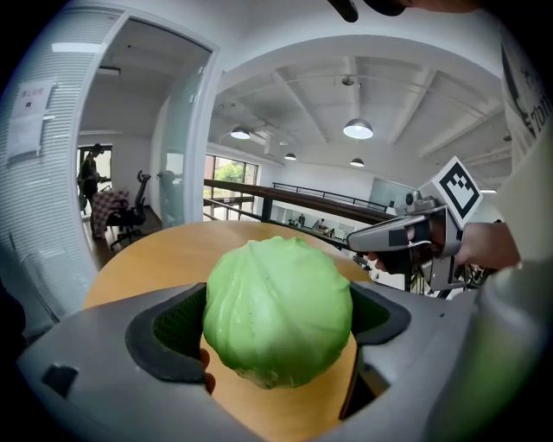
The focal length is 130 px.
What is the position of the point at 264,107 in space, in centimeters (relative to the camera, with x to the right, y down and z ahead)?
(-38.2, -355.6, 329.9)

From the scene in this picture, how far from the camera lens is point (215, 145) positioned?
368.9 centimetres

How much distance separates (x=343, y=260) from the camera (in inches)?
21.24

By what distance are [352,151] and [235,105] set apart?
5.05 meters

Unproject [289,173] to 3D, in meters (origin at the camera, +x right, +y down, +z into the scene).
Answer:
(0.616, -2.454, 6.513)

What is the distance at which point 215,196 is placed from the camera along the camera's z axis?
5115 millimetres

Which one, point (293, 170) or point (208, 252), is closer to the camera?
point (208, 252)

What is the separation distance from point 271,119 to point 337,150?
10.628 ft

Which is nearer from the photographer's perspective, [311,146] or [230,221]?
[230,221]

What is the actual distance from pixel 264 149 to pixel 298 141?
2715 millimetres

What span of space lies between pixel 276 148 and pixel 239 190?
12.647 ft

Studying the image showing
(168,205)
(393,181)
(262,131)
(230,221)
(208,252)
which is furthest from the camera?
(393,181)

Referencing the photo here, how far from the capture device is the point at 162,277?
296 millimetres

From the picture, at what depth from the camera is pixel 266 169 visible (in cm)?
640.3

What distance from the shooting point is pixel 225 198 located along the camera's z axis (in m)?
5.38

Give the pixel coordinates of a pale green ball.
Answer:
(279, 312)

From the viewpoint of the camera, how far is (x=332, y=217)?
5840 millimetres

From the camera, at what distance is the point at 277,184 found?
6850mm
